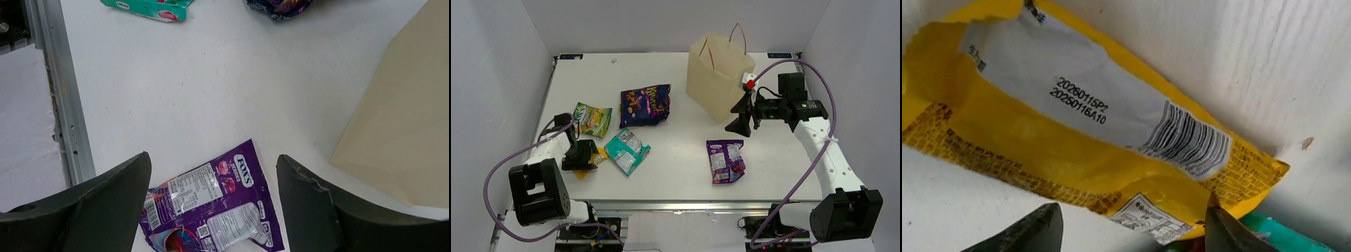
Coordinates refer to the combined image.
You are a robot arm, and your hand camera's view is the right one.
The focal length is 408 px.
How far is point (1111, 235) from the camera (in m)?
0.189
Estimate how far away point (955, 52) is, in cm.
8.8
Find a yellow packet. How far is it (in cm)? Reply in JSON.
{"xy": [1060, 136], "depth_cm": 10.5}
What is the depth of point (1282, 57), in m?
0.123
